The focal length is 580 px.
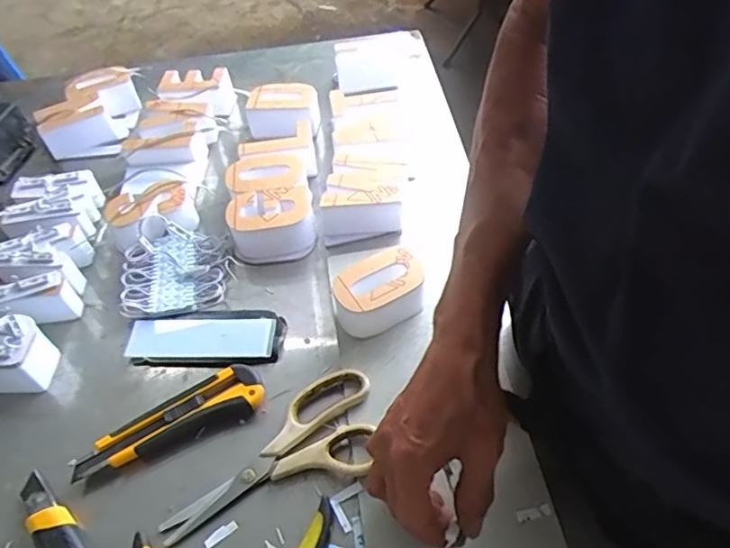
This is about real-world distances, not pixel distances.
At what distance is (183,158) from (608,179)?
0.508 m

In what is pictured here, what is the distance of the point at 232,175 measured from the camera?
24.48 inches

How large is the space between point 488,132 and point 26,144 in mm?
640

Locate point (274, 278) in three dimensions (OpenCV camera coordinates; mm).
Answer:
(-92, 5, 587)

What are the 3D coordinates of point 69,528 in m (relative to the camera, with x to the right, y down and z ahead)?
(-0.217, 0.187, 0.424)

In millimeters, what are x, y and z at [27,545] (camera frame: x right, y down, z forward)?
(-250, 201, 428)

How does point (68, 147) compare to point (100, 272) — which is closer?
point (100, 272)

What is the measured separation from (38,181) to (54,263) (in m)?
0.127

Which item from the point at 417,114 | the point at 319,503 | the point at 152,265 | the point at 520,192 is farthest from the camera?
the point at 417,114

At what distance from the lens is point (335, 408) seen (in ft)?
1.552

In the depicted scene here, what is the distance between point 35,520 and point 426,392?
310 mm

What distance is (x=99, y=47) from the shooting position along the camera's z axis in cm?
245.7

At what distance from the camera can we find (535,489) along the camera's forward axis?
1.392 feet

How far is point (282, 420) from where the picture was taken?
47.7 cm

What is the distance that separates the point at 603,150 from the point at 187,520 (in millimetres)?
381

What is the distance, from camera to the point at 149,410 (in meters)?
0.479

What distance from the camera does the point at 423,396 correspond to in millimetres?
358

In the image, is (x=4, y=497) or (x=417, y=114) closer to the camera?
(x=4, y=497)

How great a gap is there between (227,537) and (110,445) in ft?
0.399

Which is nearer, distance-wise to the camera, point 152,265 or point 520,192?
point 520,192

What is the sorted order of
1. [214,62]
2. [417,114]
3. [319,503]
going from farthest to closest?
1. [214,62]
2. [417,114]
3. [319,503]

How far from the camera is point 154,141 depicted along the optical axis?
26.11 inches

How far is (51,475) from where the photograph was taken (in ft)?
1.522
